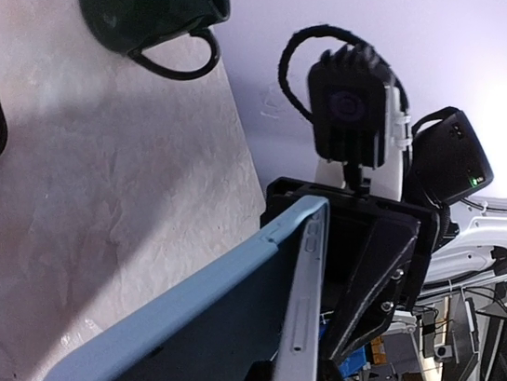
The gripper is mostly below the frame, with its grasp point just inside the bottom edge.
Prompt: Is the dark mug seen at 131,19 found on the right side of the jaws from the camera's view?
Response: No

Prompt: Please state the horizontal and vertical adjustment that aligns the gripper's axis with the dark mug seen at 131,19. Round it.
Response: 4 in to the left, 5 in up

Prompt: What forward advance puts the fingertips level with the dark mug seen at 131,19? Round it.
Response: 6 in

